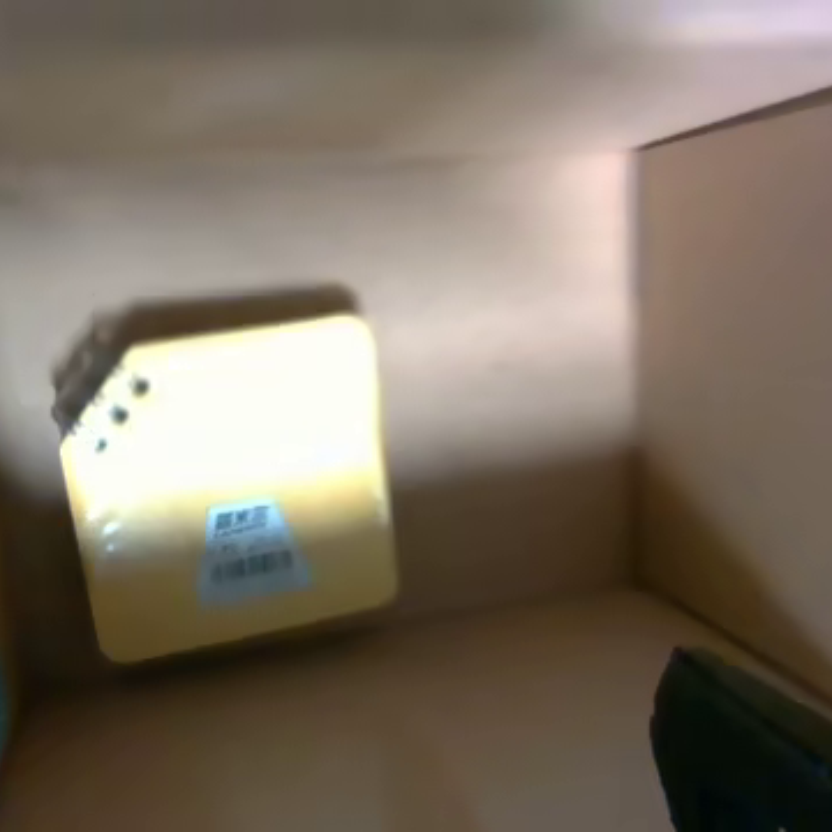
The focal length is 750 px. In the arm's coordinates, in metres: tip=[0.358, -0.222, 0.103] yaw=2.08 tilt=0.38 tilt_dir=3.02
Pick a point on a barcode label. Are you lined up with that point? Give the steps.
Barcode label: at (253, 555)
Where the gripper would land: (227, 492)
Error right in the picture ≈ 0.006 m
Error up in the picture ≈ -0.017 m
Picture right, in the arm's axes = (cos(yaw), sin(yaw)) = (cos(2.08), sin(2.08)) = (-0.487, 0.873)
Picture up, in the arm's axes = (-sin(yaw), cos(yaw)) = (-0.873, -0.487)
Move = error right * picture right + error up * picture up = 0.006 * (-0.487, 0.873) + (-0.017) * (-0.873, -0.487) = (0.012, 0.014) m
Target = tip + move = (0.358, -0.222) + (0.012, 0.014) = (0.370, -0.208) m
Length of the move = sqrt(0.012^2 + 0.014^2) = 0.018 m
Lined up (within 0.02 m)? 0.018 < 0.02, so yes
